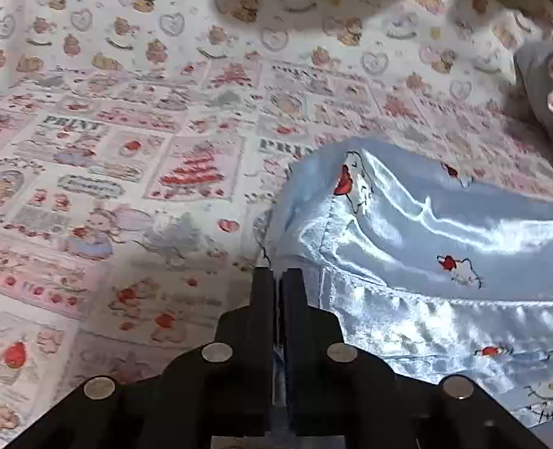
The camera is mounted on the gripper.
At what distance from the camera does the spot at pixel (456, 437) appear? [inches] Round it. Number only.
2
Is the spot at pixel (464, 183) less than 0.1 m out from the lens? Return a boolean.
false
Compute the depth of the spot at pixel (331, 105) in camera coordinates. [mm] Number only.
339
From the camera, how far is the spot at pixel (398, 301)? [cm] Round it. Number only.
15
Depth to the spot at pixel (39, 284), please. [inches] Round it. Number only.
6
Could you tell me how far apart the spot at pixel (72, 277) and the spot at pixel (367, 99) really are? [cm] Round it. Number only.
32
